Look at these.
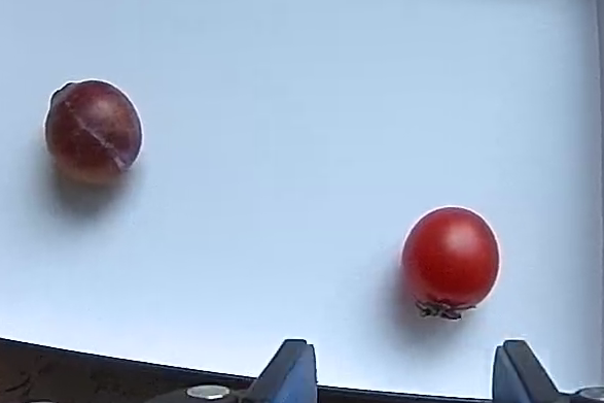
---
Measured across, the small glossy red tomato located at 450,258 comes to 3.4 centimeters.
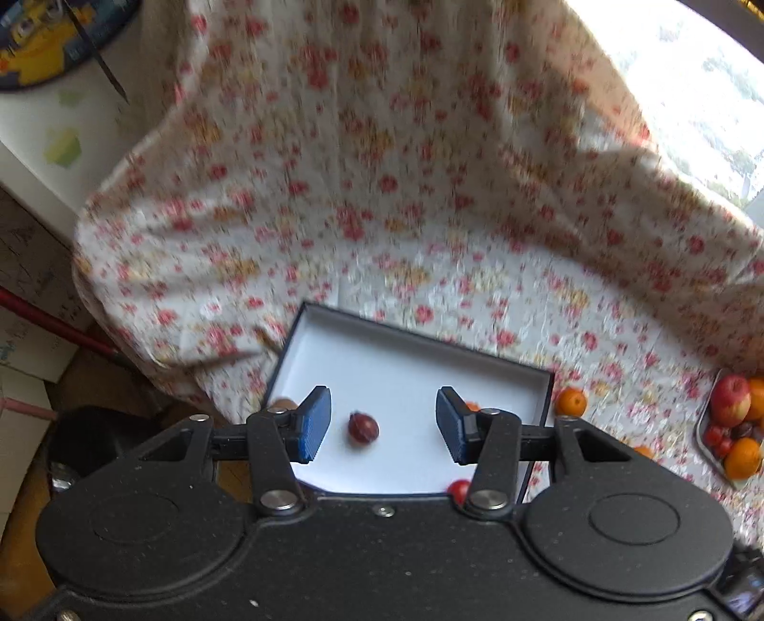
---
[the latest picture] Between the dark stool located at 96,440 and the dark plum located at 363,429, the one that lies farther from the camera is the dark stool.
